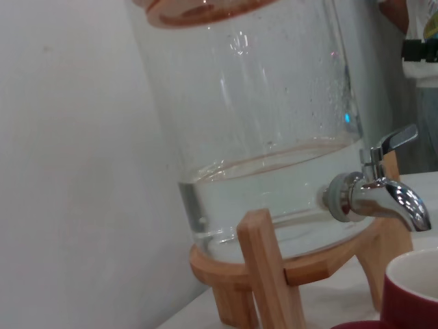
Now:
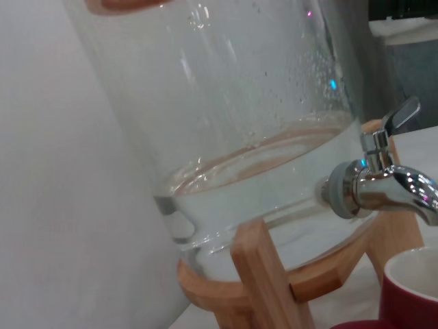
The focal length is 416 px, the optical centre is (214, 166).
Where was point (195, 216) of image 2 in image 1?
[212, 203]
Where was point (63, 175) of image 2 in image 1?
[102, 161]
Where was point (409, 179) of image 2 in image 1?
[398, 191]
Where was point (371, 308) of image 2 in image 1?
[361, 317]
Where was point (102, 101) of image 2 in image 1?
[144, 102]
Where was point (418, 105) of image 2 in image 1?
[416, 132]
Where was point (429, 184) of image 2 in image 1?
[416, 199]
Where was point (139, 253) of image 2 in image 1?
[157, 243]
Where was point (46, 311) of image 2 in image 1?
[71, 277]
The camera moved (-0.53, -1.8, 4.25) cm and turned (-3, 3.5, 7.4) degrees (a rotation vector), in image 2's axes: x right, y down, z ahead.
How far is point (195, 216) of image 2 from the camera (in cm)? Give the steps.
Same point in image 1: (212, 203)
Lens distortion: small
Without the rotation = (212, 203) rotated by (3, -3.5, -7.4) degrees = (190, 183)
Disparity in y = 183 − 216 = -33 px
Pixels from centre = 183 − 166 = 17 px
Depth = (focal length × move down − pixels from centre × move ahead) ÷ disparity = (416 × (-1.8) − 17 × 4.25) ÷ (-33) = (-748.8 − 72.25) ÷ (-33) = -821.05 ÷ (-33) = 24.9 cm
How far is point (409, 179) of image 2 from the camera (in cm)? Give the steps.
Same point in image 1: (398, 191)
Lens distortion: small
Without the rotation = (398, 191) rotated by (3, -3.5, -7.4) degrees = (369, 147)
Disparity in x = 369 − 409 = -40 px
Pixels from centre = 369 − 214 = 155 px
Depth = (focal length × move right − pixels from centre × move ahead) ÷ disparity = (416 × (-0.53) − 155 × 4.25) ÷ (-40) = (-220.48 − 658.75) ÷ (-40) = -879.23 ÷ (-40) = 22.0 cm
